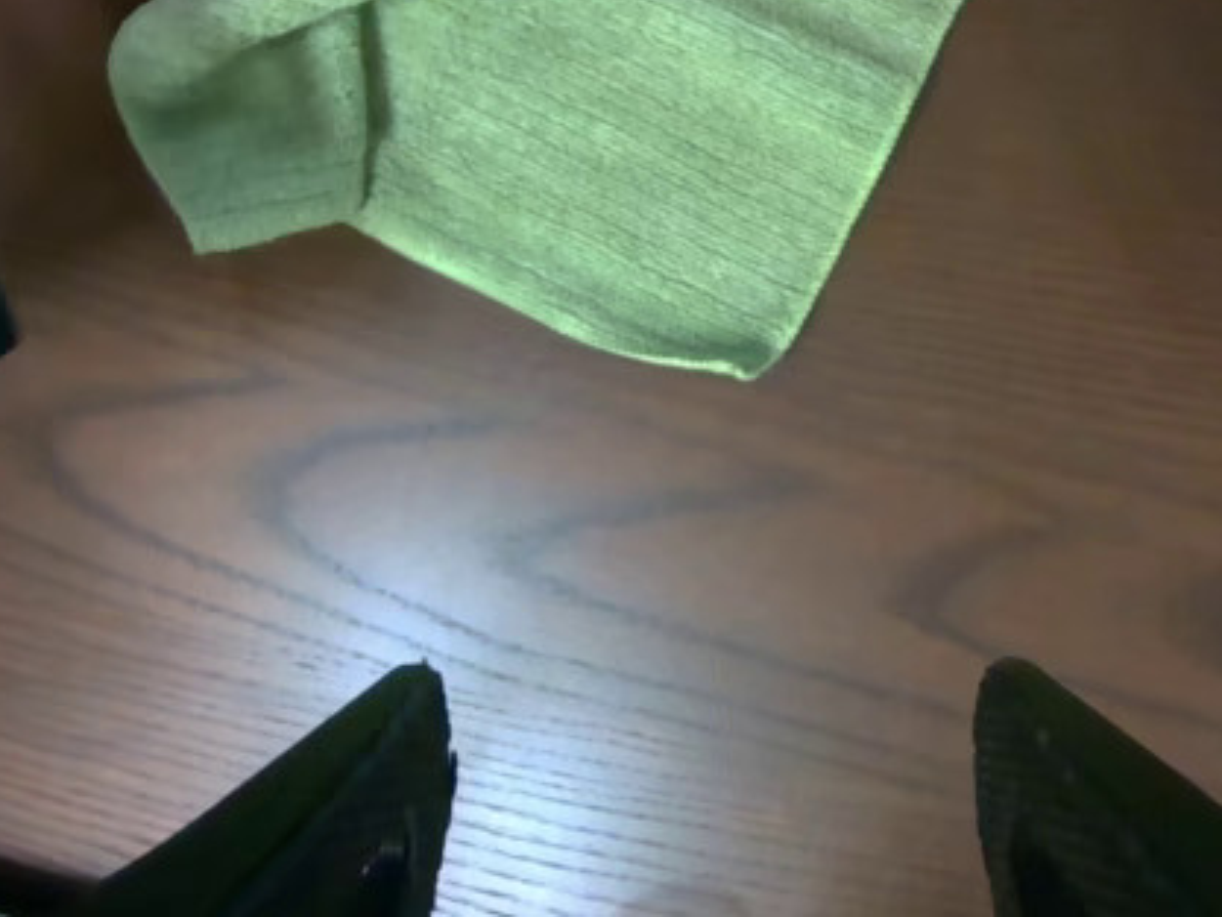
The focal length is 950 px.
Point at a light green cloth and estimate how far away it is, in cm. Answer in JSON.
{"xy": [564, 68], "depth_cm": 32.9}
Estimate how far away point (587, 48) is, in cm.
32.7
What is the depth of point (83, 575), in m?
0.36
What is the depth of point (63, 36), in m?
0.35
